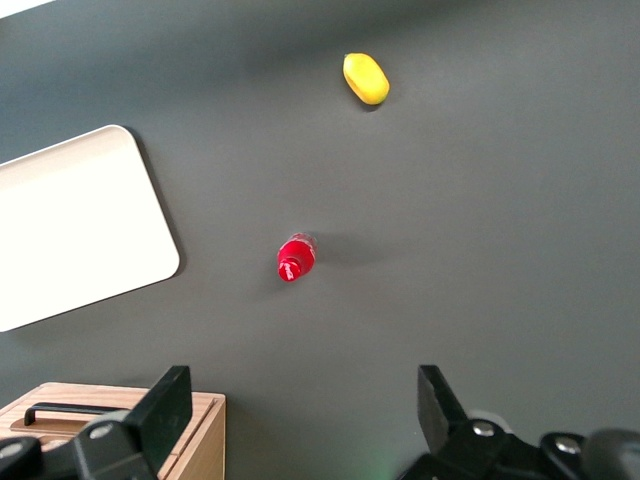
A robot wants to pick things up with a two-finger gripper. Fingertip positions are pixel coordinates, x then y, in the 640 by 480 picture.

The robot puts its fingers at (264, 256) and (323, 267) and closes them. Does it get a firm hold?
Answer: Yes

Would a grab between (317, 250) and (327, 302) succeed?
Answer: No

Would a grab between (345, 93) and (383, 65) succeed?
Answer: Yes

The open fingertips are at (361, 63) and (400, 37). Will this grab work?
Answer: No

